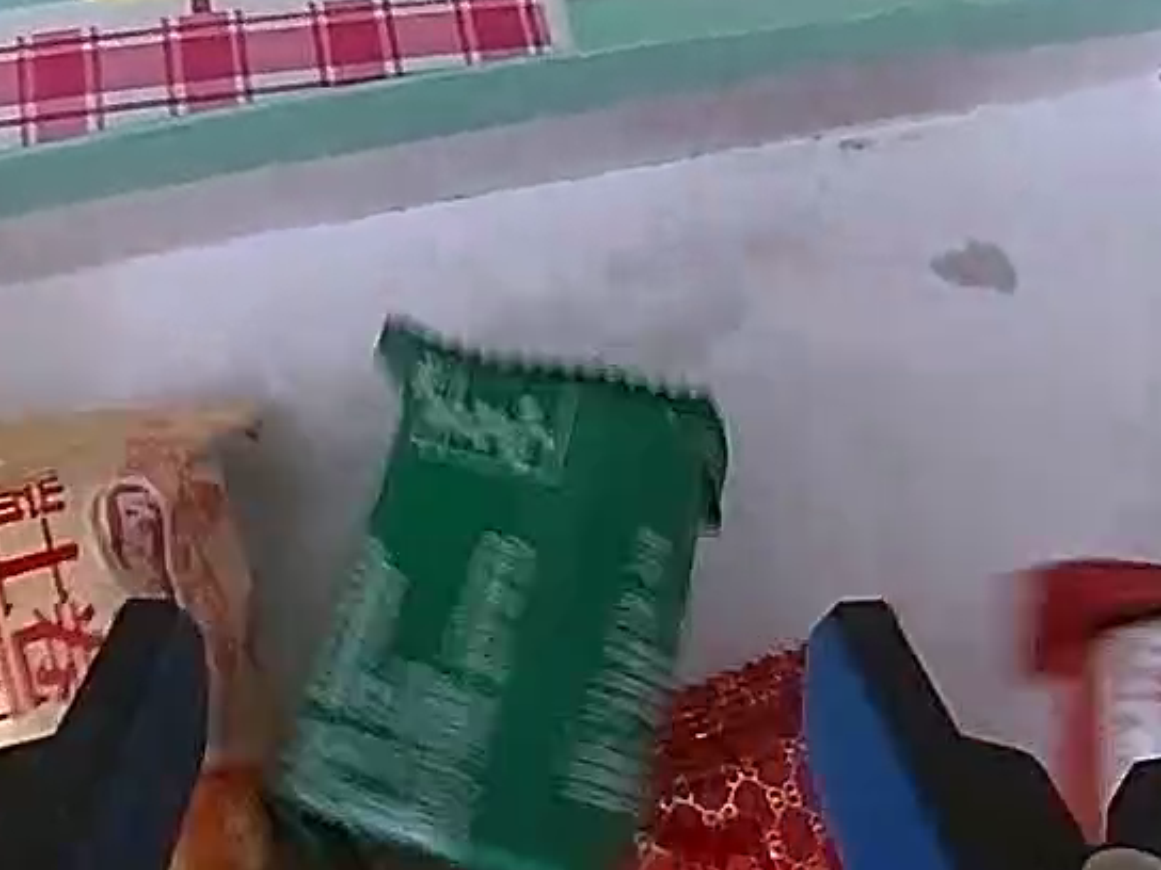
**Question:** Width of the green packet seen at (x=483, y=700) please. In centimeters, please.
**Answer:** ~4.1 centimeters

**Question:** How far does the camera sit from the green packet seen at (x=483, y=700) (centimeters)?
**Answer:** ~14.9 centimeters

